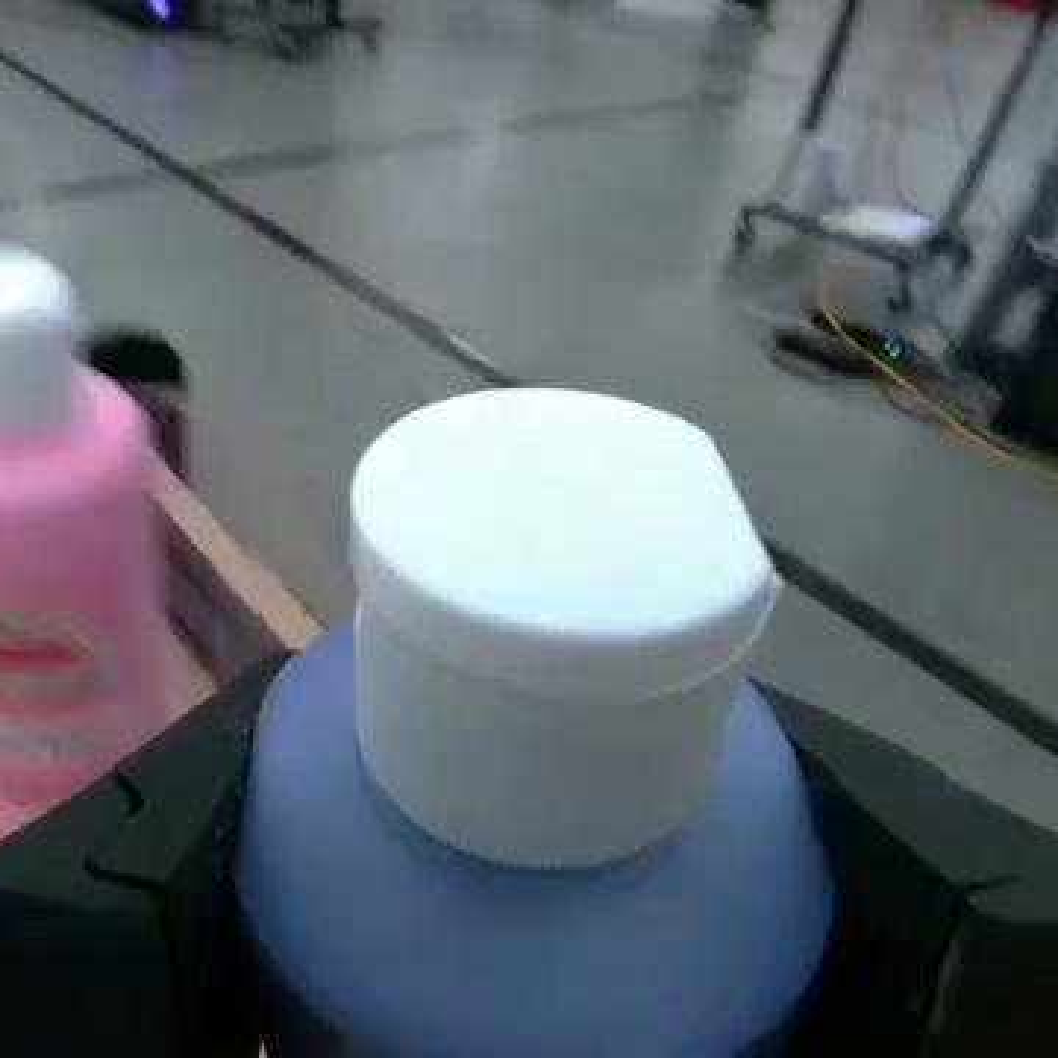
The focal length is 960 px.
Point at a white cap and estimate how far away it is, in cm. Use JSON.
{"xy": [565, 583], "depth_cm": 5.9}
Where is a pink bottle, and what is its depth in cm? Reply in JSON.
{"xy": [10, 445], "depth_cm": 16.6}
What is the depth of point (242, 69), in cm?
394.8
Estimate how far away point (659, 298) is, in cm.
260.2
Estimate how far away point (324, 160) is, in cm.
318.9
